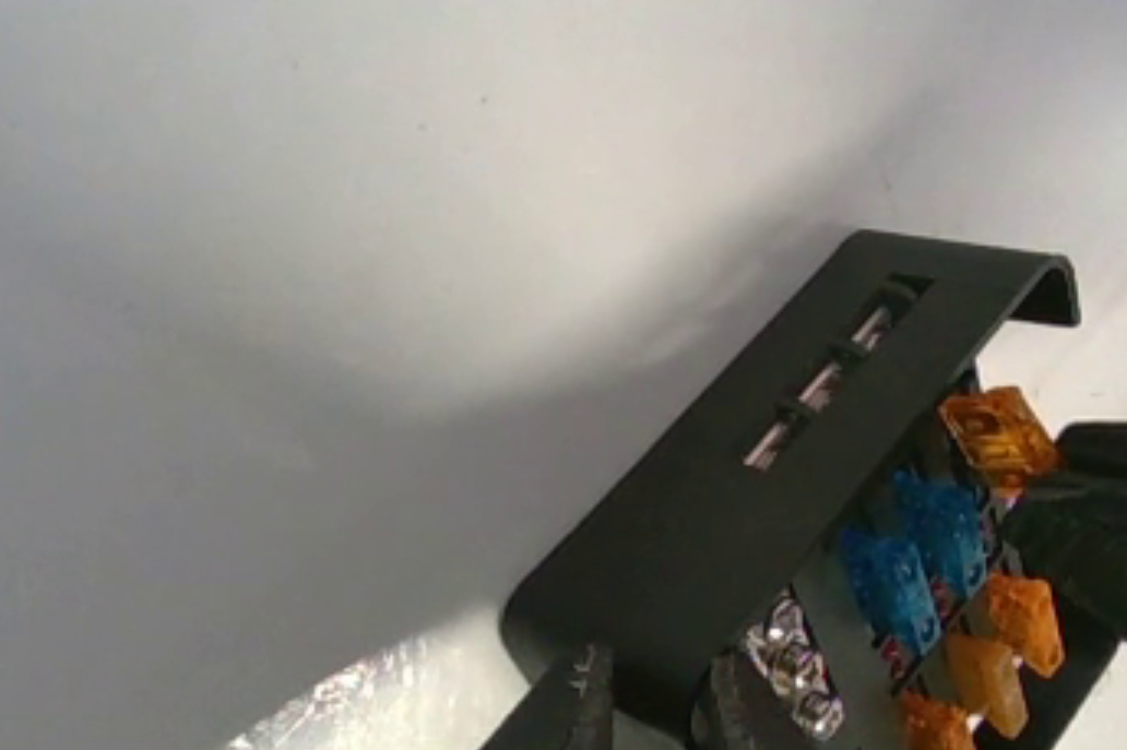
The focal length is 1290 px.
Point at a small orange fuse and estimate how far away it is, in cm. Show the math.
Location: (997, 430)
Edge pixels: (974, 393), (1027, 479)
Apparent size = √((1027 - 974)² + (479 - 393)²) = 101 px
Real size ≈ 1.4 cm
Depth = focal length · real size / apparent size = 1290 · 1.4 / 101 = 17.9 cm
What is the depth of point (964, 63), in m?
0.197
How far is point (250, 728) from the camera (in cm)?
13.7
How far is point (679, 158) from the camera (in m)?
0.159
